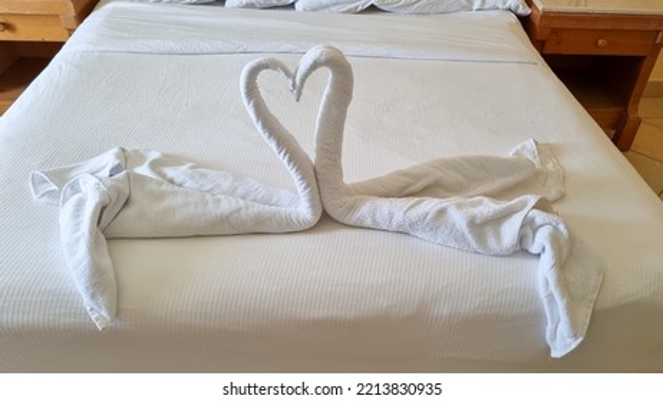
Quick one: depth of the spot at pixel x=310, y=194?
I'd say 1.43 metres.
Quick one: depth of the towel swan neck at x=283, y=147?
I'd say 1.40 metres.
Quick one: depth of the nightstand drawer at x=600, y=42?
I'd say 2.50 metres.
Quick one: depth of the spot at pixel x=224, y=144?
I'd say 1.71 metres.
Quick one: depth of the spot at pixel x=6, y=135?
I'd say 1.70 metres.
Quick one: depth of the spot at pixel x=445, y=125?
I'd say 1.82 metres.
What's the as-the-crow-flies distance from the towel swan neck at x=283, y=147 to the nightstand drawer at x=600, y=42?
Approximately 1.58 metres.
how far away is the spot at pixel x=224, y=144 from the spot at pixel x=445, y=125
roughly 0.56 metres
